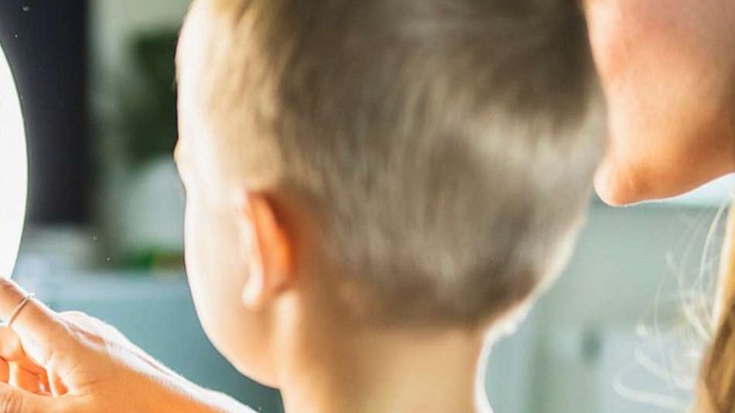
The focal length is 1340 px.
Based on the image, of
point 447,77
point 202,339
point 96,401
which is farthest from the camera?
point 202,339

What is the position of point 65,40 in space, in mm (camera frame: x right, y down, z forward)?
(-626, -344, 2745)

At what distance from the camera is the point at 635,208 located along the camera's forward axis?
98.9 inches

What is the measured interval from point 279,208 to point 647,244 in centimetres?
205

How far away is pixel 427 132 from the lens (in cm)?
58

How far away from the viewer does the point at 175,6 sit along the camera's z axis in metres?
2.99

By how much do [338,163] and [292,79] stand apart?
41 mm

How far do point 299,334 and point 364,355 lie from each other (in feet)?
0.10

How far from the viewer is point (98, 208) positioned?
2824mm

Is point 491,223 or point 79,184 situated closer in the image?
point 491,223

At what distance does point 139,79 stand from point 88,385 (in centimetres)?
204

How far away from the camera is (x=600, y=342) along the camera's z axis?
8.07 feet

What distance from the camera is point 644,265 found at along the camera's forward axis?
8.44 feet

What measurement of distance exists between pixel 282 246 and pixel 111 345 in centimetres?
31

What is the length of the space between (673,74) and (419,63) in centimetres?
29

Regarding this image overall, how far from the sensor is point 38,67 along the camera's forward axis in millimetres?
2719

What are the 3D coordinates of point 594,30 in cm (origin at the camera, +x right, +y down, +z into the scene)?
(14, -11, 83)

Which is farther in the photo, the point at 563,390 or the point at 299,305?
the point at 563,390

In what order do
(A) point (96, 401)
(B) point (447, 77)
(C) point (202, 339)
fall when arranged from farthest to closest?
(C) point (202, 339)
(A) point (96, 401)
(B) point (447, 77)

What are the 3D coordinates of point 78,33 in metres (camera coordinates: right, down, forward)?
(-0.60, -0.36, 2.76)

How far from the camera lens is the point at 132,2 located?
2.91 metres

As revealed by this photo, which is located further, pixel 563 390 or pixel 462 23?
pixel 563 390

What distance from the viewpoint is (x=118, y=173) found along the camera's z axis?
2836mm
